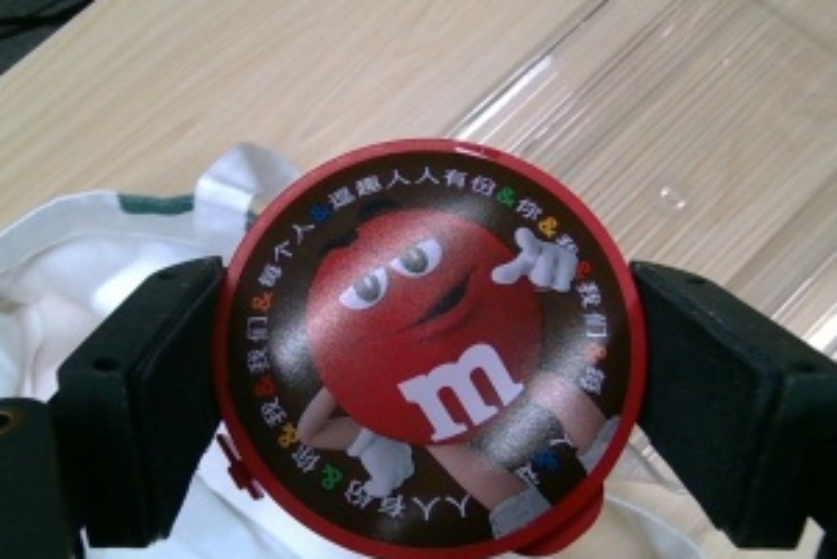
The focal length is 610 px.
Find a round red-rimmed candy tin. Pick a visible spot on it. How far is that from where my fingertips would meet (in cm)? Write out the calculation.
Where the fingertips would meet: pixel (437, 311), depth ≈ 11.2 cm
Round red-rimmed candy tin: pixel (429, 360), depth ≈ 7.9 cm
Forward = object depth - fingertip depth = 7.9 - 11.2 = -3.3 cm
Right of the fingertips ≈ -0.4 cm
Down from the fingertips ≈ 0.6 cm
Distance = sqrt(forward^2 + right^2 + down^2) = sqrt((-3.3)^2 + (-0.4)^2 + 0.6^2) = 3.4 cm
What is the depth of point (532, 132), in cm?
32.8
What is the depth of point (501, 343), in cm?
8.0
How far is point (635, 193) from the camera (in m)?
0.314
